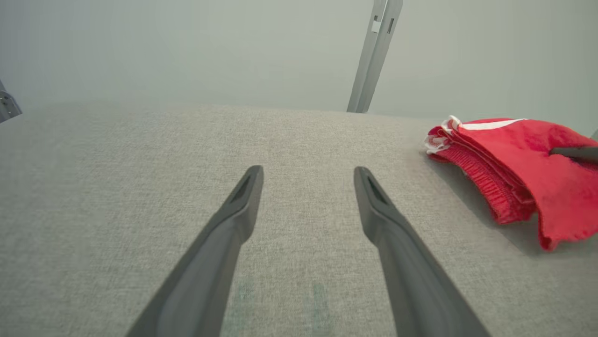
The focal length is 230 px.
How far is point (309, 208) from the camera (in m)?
0.201
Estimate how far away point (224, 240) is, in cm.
6.9
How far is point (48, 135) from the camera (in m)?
0.249
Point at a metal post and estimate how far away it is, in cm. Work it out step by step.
Position in the image: (373, 56)
Endpoints: (361, 52), (385, 58)
Size in the image = √((385 - 361)² + (58 - 52)²) = 25 px
Physical size ≈ 7.2 cm
Distance = focal length · physical size / size in the image = 230 · 7.2 / 25 = 66.2 cm
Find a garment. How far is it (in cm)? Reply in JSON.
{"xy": [523, 159], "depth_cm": 21.3}
